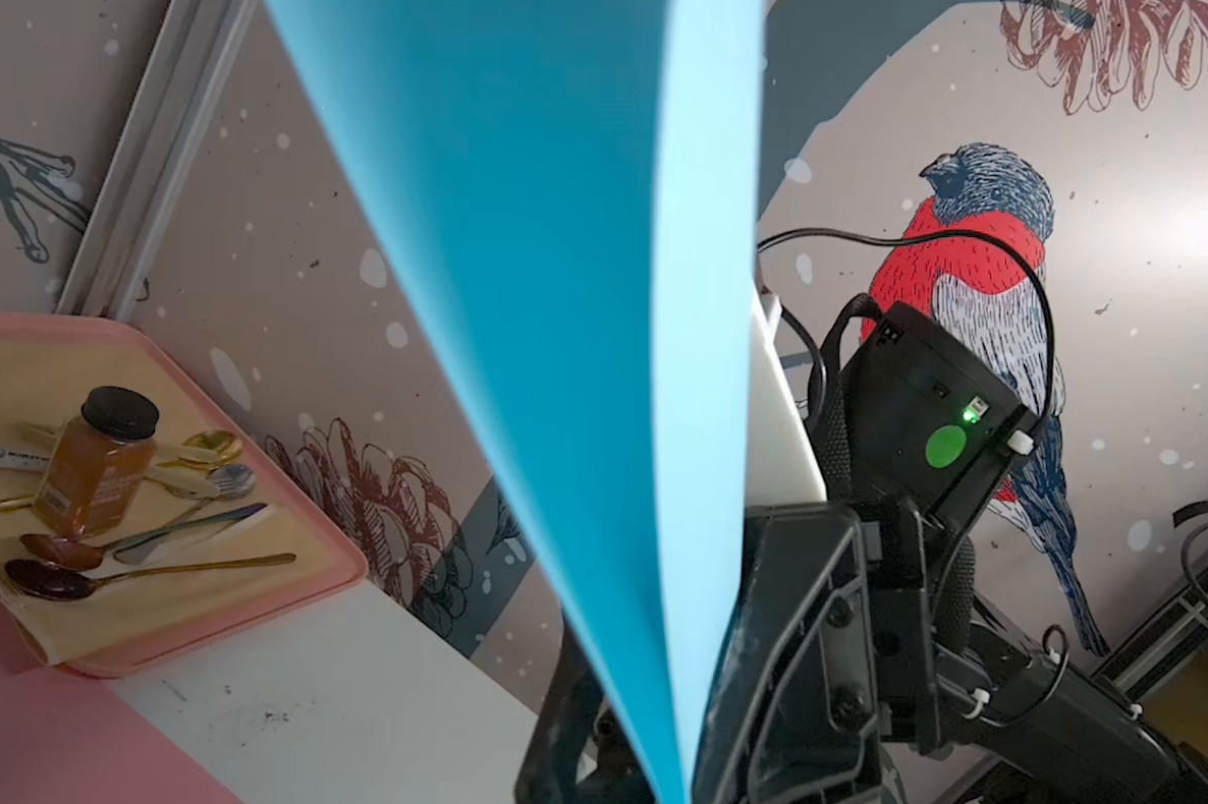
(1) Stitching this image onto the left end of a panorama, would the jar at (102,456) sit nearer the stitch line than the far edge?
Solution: no
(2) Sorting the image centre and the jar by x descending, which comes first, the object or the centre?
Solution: the centre
